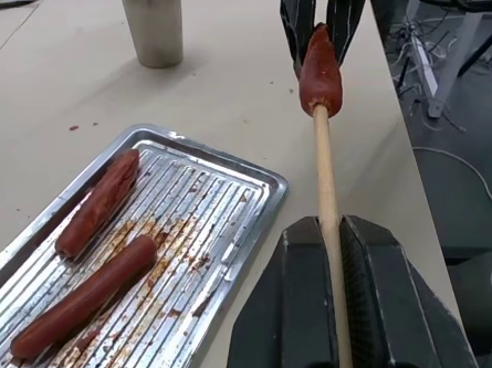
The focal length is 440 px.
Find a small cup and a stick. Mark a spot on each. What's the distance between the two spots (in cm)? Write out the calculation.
Small cup: at (153, 8), depth ≈ 39.5 cm
Stick: at (325, 168), depth ≈ 12.0 cm
Difference in the image plane ≈ 21.9 cm
Depth difference = 39.5 - 12.0 = 27.5 cm
Total distance = sqrt(difference in the image plane^2 + depth difference^2) = sqrt(21.9^2 + 27.5^2) = 35.2 cm
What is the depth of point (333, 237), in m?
0.096
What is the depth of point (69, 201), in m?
0.301
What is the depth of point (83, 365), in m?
0.228
